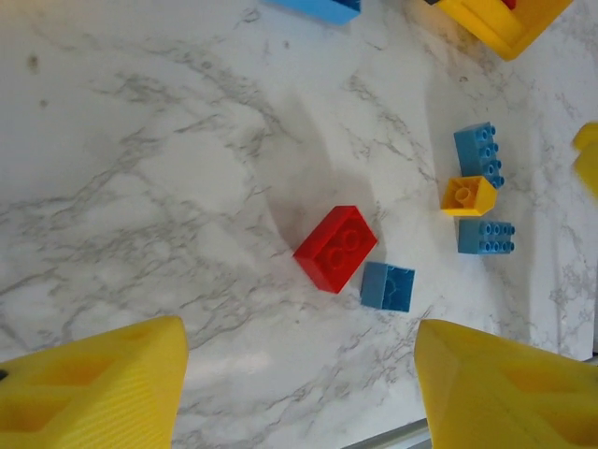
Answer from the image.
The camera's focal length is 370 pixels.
The spot at (514, 174) further away than the red lego at (336, 247)? (yes/no)
Yes

Camera distance of the spot at (207, 62)? Measure in centimeters.
19.7 cm, roughly.

Need depth of the spot at (337, 114) from the camera. Measure in centimeters.
I'd estimate 25.2 cm.

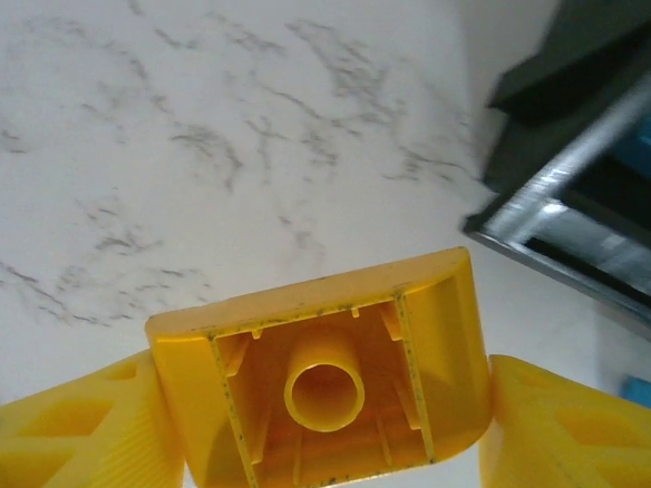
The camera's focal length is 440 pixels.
The spot at (576, 79) further away than the marble table at (195, 148)? (yes/no)
No

Camera distance of the yellow brick at (322, 394)? Measure in centimeters.
7.6 cm, roughly.

Need depth of the spot at (604, 58) from the camera. Measure in centimeters.
I'd estimate 10.4 cm.

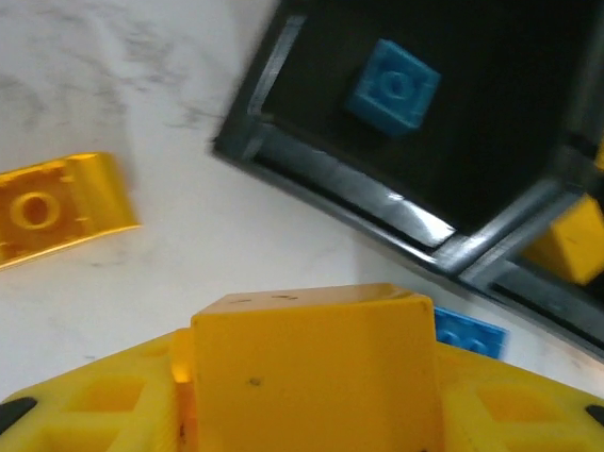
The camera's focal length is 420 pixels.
The yellow block at (313, 391) further away than the spot at (332, 221)? (yes/no)
No

Camera distance of the blue brick at (393, 85)? Measure in centimeters.
19.8 cm, roughly.

Need depth of the spot at (458, 76) from the camera. Measure in centimeters.
I'd estimate 23.2 cm.

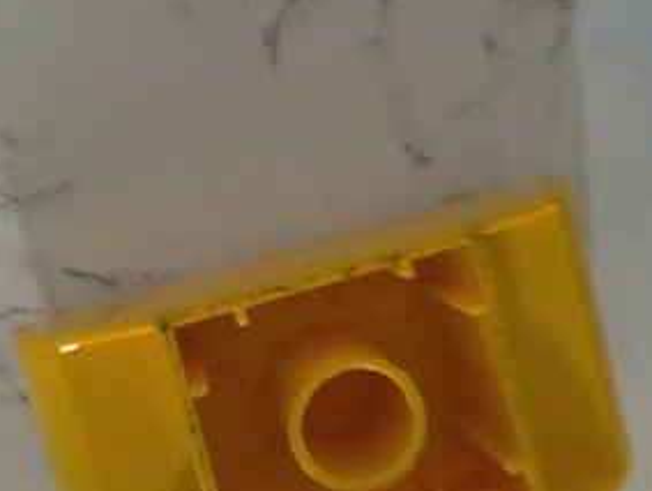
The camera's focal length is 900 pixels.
The spot at (590, 79) further away than the upturned yellow lego at (323, 446)? (yes/no)
Yes

Camera distance of the spot at (222, 84)? Measure in centimeters.
10.3 cm, roughly.

Need depth of the spot at (457, 363) from the camera. Measure in centimeters.
I'd estimate 9.4 cm.

